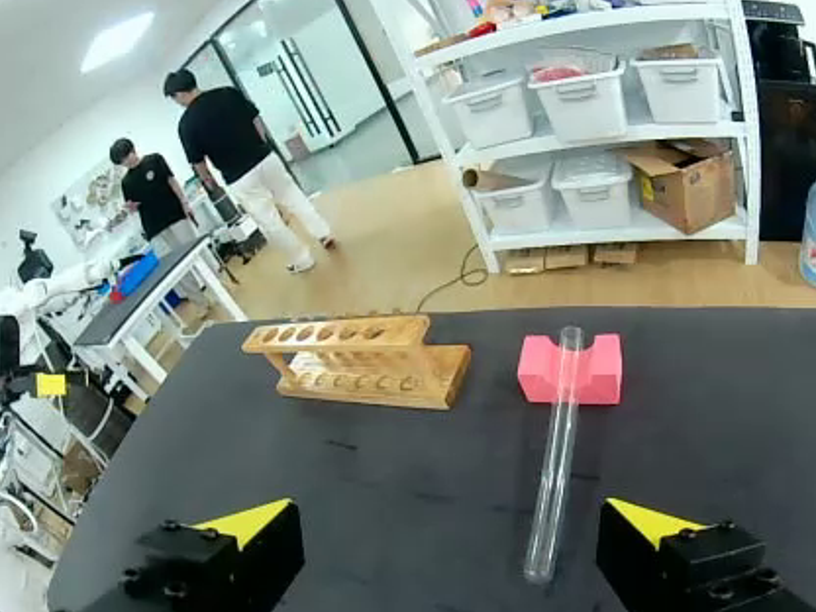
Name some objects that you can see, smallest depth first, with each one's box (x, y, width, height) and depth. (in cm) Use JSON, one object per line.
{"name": "pink block", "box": [518, 333, 104, 71], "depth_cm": 30.2}
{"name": "wooden test tube rack", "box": [243, 316, 228, 94], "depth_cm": 42.2}
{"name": "white plastic bin", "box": [632, 57, 94, 67], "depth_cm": 95.8}
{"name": "white plastic bin", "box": [528, 63, 100, 78], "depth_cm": 106.1}
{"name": "white metal shelf", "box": [455, 92, 292, 75], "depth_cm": 110.1}
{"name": "cardboard box", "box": [624, 139, 112, 94], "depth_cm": 117.4}
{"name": "white plastic bin", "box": [443, 73, 91, 76], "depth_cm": 125.7}
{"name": "white plastic bin", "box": [551, 151, 81, 79], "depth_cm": 136.4}
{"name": "white metal shelf", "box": [490, 202, 257, 49], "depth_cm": 141.6}
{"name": "white plastic bin", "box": [473, 161, 80, 72], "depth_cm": 155.0}
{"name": "cardboard box", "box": [592, 243, 46, 22], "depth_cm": 159.0}
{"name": "cardboard box", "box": [545, 245, 43, 26], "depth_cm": 167.0}

